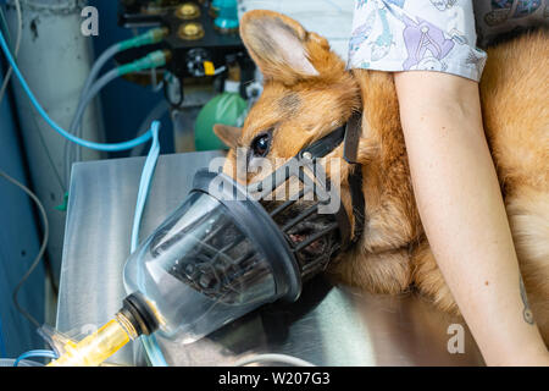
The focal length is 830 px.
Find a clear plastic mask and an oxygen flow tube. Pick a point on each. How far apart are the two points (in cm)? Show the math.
Clear plastic mask: pixel (200, 270), depth ≈ 71.4 cm
Oxygen flow tube: pixel (111, 335), depth ≈ 70.5 cm
Gap in the image plane ≈ 9.3 cm
Depth gap = 71.4 − 70.5 = 0.9 cm
Distance = √(gap in the image plane² + depth gap²) = √(9.3² + 0.9²) = 9.3 cm
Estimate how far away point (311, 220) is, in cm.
74.9
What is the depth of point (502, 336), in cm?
65.8
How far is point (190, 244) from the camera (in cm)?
72.2
